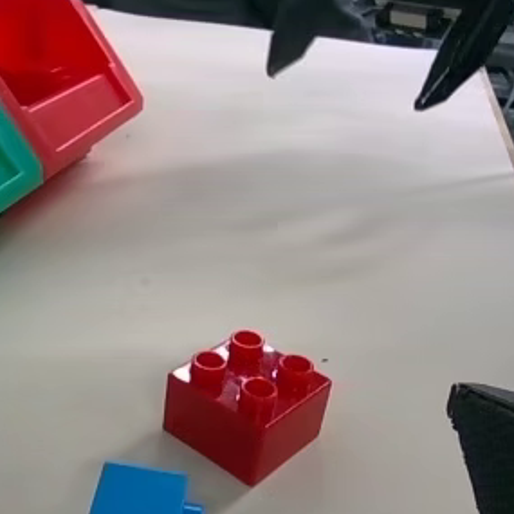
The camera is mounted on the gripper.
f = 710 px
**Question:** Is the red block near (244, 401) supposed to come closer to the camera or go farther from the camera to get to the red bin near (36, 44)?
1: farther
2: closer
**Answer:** 1

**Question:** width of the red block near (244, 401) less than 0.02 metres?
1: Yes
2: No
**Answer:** 2

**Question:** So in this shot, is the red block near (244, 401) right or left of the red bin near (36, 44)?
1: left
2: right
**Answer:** 2

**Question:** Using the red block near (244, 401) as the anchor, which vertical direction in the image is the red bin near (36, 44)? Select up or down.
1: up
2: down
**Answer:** 1

